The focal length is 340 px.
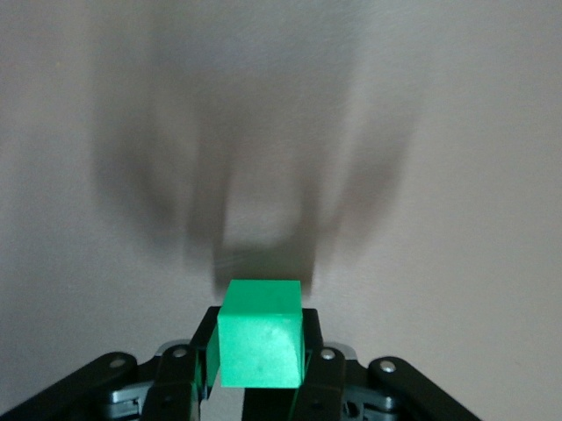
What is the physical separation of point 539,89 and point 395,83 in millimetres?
62

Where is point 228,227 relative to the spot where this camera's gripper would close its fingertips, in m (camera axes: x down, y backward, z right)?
(-0.056, -0.002, -0.016)

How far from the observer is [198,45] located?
0.463ft

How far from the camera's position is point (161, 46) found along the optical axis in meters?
0.14

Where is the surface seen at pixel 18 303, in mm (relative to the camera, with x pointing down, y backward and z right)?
(47, -178, -140)

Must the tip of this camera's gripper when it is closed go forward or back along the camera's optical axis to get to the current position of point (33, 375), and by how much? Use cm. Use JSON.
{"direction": "forward", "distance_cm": 2.8}

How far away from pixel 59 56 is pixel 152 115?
0.04m

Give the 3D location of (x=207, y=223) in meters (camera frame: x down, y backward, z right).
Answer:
(0.004, -0.165, -0.037)

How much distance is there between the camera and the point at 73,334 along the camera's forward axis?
0.18 meters

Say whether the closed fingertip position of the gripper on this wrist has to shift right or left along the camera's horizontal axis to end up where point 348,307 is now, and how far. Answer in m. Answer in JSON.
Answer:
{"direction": "right", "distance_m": 0.044}

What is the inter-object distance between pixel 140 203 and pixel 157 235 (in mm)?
18

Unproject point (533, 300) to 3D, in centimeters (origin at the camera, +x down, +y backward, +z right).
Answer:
(4.5, -17.7, 13.1)

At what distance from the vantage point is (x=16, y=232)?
6.56 inches

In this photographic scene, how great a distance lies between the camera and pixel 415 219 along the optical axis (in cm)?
16.4

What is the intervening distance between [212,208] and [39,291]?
10.4cm

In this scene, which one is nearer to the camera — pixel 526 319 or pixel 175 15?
pixel 175 15

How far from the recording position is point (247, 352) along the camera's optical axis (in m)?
0.13

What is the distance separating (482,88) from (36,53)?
0.19m

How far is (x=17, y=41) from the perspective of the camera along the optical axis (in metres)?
0.14

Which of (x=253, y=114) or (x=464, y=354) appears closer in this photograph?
(x=253, y=114)

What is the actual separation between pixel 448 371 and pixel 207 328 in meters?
0.14

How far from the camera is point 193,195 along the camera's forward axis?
0.16 metres

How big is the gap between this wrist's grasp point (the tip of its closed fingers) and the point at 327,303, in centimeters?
3.9

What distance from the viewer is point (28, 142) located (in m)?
0.15
